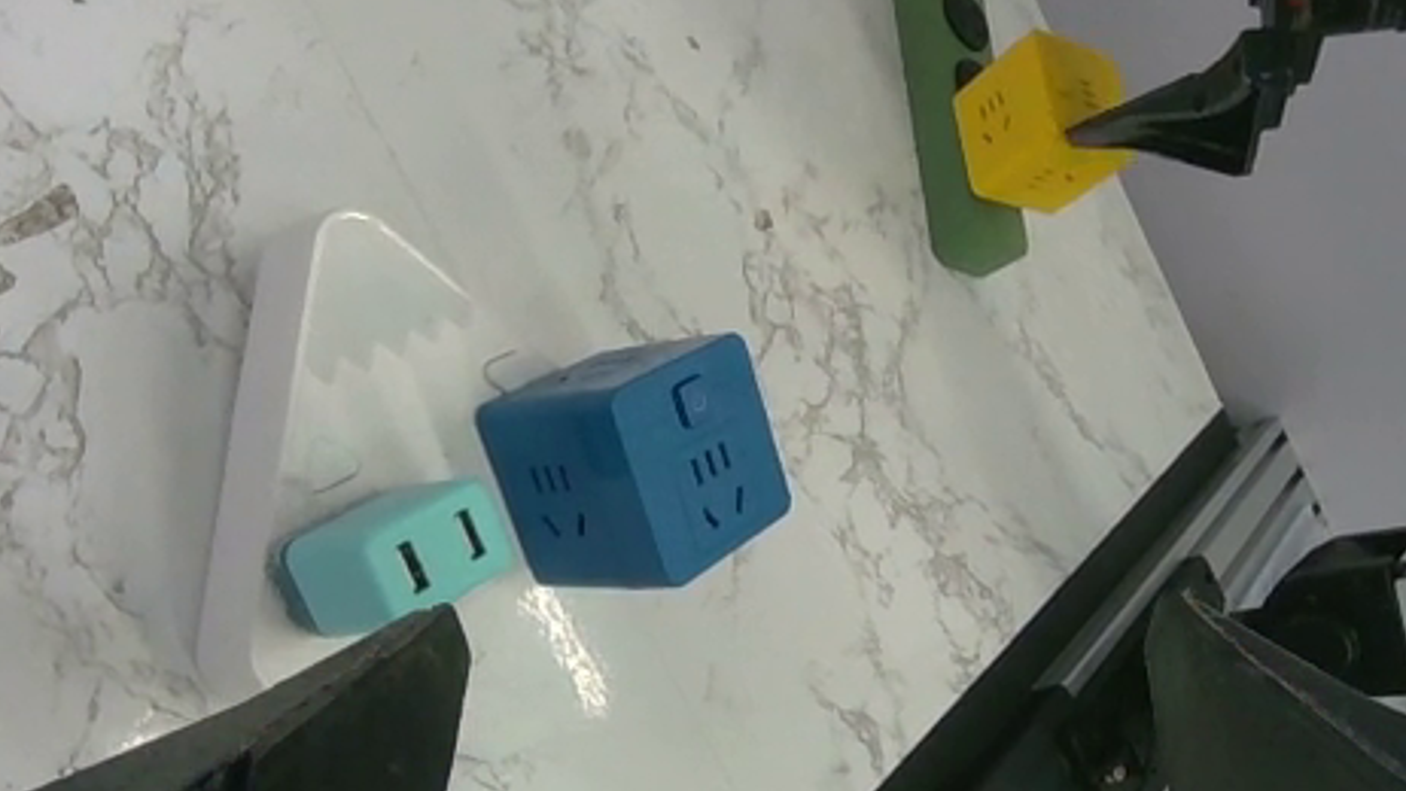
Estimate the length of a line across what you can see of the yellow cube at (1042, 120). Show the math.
Real size ≈ 8.2 cm
Endpoints: (1027, 36), (1058, 207)
Size in the image = √((1058 − 1027)² + (207 − 36)²) = 174 px
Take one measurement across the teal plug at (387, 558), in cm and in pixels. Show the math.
Real size ≈ 5.8 cm
Endpoints: (284, 594), (500, 519)
Size in the image = √((500 − 284)² + (594 − 519)²) = 229 px
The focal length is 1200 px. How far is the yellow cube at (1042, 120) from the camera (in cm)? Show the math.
Distance from the camera = focal length × real size ÷ size in the image = 1200 × 8.2 ÷ 174 = 56.6 cm
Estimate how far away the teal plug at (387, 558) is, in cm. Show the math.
Distance from the camera = focal length × real size ÷ size in the image = 1200 × 5.8 ÷ 229 = 30.4 cm
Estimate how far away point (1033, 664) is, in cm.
58.6
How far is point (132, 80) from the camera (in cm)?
34.4
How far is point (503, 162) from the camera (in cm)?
43.1
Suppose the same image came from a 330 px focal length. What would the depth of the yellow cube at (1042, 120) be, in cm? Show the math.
Distance from the camera = focal length × real size ÷ size in the image = 330 × 8.2 ÷ 174 = 15.6 cm
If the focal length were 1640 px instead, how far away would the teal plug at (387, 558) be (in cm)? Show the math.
Distance from the camera = focal length × real size ÷ size in the image = 1640 × 5.8 ÷ 229 = 41.5 cm
